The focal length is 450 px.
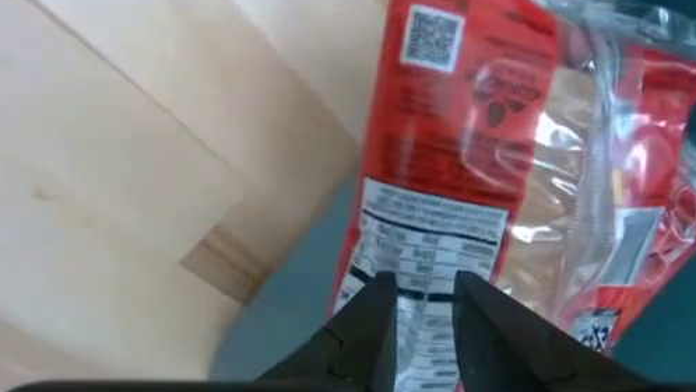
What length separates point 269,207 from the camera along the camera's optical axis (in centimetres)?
18.7

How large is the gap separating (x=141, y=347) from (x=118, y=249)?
0.04m

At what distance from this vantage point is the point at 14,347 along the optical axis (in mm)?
165

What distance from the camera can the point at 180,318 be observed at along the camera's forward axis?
0.19m

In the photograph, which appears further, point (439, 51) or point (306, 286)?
point (306, 286)

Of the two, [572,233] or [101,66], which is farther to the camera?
[101,66]

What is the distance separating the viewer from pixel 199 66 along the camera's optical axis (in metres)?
0.16

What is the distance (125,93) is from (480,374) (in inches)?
5.54

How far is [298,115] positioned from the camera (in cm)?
18.1

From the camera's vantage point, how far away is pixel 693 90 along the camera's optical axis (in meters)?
0.12

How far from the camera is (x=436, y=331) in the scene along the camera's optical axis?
0.11 m

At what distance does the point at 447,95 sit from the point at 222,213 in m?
0.11

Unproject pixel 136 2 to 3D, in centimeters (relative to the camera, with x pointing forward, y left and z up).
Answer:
(15.1, 6.7, 6.2)

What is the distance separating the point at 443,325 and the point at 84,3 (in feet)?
0.47

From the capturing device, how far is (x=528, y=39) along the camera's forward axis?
10.3cm

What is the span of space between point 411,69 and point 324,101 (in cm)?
8.7

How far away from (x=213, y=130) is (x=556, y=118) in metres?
0.12

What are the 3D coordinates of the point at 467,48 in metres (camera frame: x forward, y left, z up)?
(0.099, -0.027, 0.032)

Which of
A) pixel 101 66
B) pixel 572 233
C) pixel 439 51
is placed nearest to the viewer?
pixel 439 51

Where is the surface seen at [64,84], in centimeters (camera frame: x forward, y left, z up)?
(15.0, 8.9, 3.5)

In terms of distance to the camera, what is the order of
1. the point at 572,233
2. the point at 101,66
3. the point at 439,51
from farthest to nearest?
the point at 101,66, the point at 572,233, the point at 439,51

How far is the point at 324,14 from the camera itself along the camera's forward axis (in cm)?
17.3

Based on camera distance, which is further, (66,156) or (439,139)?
(66,156)
